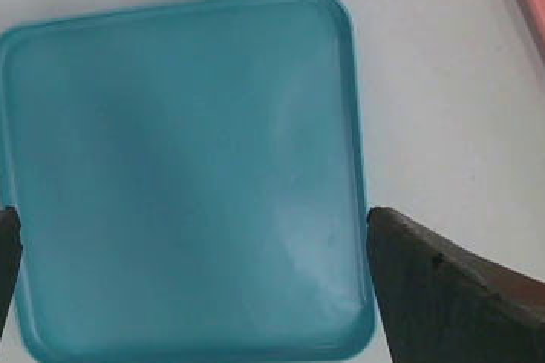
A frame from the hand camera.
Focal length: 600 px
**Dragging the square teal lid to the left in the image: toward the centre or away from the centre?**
away from the centre

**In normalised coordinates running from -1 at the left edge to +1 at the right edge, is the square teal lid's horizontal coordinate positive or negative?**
negative

